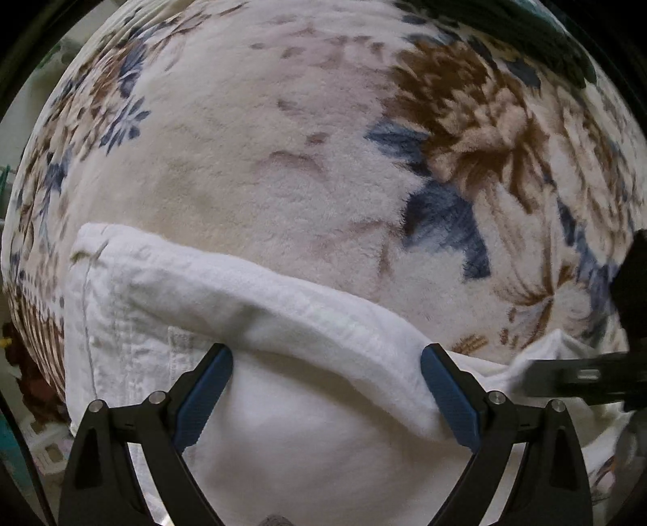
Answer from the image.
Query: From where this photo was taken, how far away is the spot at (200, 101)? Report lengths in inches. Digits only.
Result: 4.9
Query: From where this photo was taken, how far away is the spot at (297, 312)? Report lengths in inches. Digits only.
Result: 3.8
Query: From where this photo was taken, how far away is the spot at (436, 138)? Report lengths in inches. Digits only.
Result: 4.8
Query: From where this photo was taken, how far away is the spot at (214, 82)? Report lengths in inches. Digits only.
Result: 4.9
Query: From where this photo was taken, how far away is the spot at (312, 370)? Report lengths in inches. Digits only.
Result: 4.4
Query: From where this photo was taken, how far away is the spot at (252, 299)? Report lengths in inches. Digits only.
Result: 3.8
